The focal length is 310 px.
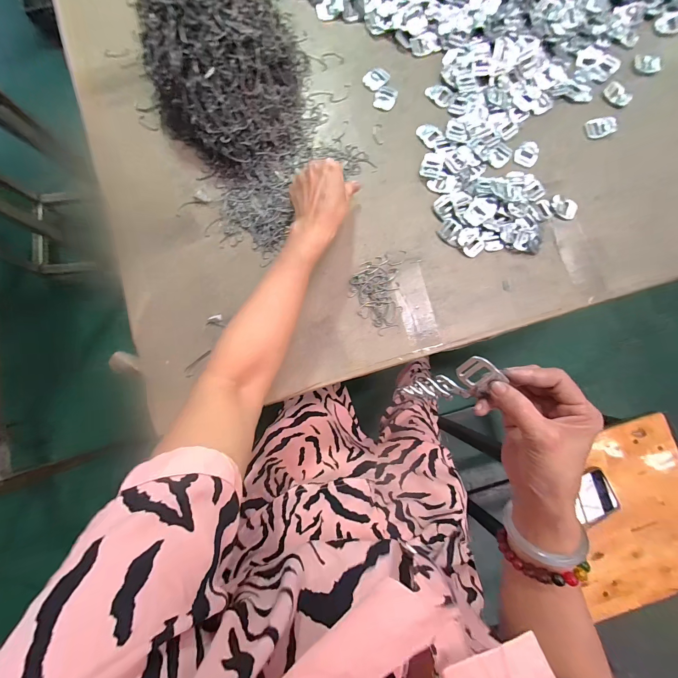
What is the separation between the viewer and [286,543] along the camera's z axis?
35.1cm

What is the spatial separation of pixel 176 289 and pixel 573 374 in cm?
185.2

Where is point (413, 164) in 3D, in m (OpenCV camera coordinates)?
(0.111, -0.260, 0.456)

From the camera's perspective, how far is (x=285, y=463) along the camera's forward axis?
0.48 m

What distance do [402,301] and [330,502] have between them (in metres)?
0.28

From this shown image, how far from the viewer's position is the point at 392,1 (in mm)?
467

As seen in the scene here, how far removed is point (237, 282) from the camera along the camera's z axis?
0.44m

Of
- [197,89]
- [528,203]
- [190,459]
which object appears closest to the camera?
[190,459]

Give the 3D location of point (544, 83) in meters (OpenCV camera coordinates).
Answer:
(0.312, -0.387, 0.462)

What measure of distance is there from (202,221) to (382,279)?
0.28m

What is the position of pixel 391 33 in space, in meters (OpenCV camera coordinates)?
(0.083, -0.481, 0.481)

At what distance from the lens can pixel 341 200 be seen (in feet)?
1.21

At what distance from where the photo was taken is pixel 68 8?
0.48 meters

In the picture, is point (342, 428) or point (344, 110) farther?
point (342, 428)

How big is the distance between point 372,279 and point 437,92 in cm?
31.3

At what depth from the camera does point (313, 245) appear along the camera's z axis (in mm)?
352

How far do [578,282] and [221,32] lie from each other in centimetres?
56.7

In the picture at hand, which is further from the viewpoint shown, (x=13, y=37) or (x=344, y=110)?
(x=13, y=37)

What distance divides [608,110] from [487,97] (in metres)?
0.18

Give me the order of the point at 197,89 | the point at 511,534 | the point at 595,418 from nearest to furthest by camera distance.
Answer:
the point at 595,418, the point at 511,534, the point at 197,89

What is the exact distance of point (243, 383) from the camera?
0.975ft

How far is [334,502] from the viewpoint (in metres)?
0.39
